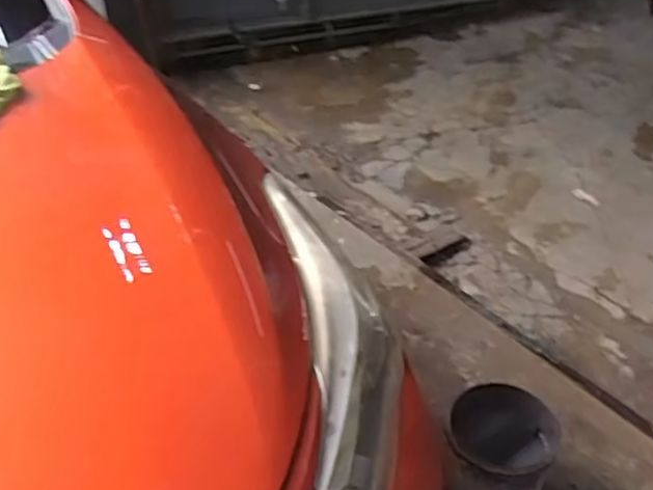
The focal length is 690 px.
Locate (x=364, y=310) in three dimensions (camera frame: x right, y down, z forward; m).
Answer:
(0.049, 0.083, 0.869)

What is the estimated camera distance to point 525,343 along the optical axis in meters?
2.058

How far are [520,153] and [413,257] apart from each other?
842 millimetres

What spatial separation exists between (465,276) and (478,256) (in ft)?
0.383

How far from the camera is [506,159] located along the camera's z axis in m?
2.814

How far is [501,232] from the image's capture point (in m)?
2.474

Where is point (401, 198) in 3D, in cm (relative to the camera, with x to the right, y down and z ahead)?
(29.3, -18.1, 267.4)

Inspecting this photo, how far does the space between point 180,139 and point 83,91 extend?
17.7 cm

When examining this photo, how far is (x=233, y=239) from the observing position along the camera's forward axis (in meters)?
0.888

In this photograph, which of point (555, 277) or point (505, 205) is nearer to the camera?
point (555, 277)

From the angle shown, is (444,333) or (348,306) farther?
(444,333)

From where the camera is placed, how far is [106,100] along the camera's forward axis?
998mm

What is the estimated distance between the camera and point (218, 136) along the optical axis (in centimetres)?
105.0

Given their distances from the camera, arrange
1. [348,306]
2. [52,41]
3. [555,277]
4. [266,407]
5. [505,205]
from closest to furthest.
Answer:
1. [266,407]
2. [348,306]
3. [52,41]
4. [555,277]
5. [505,205]

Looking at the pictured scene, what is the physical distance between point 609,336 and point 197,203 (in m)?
1.603

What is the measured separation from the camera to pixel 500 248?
7.871 ft

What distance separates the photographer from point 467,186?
8.936ft

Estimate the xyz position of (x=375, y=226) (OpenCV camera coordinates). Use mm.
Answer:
(179, -67, 2502)

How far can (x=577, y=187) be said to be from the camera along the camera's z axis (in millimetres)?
2642

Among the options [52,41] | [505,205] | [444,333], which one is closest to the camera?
[52,41]

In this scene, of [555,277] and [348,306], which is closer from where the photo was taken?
[348,306]

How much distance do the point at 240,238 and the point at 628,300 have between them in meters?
1.701

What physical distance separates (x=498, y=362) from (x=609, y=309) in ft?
1.569
